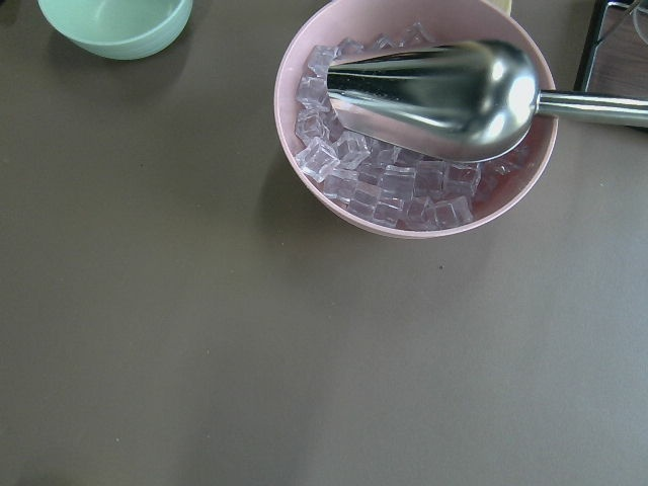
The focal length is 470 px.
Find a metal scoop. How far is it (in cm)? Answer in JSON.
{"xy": [462, 101], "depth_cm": 31.2}
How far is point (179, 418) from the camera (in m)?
0.371
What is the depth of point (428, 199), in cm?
35.6
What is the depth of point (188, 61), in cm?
44.4
